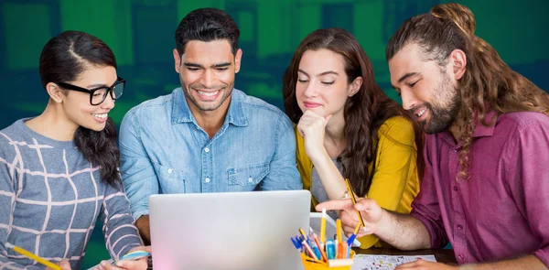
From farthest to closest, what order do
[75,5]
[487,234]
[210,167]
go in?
[75,5]
[210,167]
[487,234]

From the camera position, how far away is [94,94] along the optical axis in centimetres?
212

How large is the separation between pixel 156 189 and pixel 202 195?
94 centimetres

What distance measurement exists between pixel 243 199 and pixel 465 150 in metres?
0.81

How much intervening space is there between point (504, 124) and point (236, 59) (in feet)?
3.83

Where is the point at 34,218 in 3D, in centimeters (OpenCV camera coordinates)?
(-82, 28, 208)

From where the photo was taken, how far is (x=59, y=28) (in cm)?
389

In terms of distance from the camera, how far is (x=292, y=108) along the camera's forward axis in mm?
2744

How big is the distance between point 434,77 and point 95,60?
3.80 ft

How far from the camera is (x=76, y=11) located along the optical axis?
3.86 m

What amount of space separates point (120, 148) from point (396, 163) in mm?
1147

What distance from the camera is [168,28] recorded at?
388 centimetres

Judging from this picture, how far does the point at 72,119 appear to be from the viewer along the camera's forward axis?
2.13m

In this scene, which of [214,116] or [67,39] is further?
[214,116]

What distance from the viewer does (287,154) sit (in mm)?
2611

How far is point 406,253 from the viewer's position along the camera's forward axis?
201 centimetres

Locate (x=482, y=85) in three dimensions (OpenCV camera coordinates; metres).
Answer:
(0.68, -0.16, 1.99)

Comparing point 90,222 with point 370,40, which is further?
point 370,40

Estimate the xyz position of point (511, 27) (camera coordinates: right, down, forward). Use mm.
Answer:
(1511, -687, 3869)

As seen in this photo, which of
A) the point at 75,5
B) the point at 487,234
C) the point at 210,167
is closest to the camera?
the point at 487,234

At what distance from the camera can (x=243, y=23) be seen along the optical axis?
3896mm

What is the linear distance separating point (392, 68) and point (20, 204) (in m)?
1.35
